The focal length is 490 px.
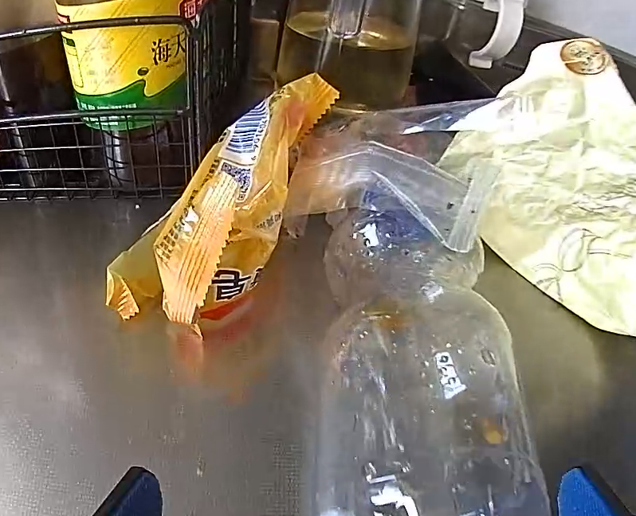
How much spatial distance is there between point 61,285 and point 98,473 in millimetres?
88

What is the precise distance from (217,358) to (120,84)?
123 millimetres

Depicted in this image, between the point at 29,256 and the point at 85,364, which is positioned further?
the point at 29,256

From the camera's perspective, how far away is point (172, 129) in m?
0.214

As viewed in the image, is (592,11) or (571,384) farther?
(592,11)

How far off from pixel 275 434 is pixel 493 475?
0.260 feet

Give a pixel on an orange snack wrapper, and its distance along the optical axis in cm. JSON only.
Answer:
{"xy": [220, 218], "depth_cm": 15.5}

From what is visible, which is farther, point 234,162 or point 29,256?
point 29,256

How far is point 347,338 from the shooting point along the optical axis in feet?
0.616

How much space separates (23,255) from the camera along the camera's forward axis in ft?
0.671

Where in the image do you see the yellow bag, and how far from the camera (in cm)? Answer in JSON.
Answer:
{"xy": [586, 202], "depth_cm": 19.4}

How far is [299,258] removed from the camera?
0.711 feet

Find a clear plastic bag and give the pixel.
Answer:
(387, 162)

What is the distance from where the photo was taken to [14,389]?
15.7 cm

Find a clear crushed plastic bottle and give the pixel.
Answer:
(427, 449)

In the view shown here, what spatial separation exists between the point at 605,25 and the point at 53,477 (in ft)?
1.899

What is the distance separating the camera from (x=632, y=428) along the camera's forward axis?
17.0 cm

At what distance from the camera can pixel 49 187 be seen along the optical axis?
0.227 meters

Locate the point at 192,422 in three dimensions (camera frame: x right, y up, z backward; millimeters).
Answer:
(-44, -55, -158)

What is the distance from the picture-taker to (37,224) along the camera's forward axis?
0.219 metres

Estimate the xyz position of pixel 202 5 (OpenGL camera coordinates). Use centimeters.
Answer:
(-4.9, 10.6, -18.1)
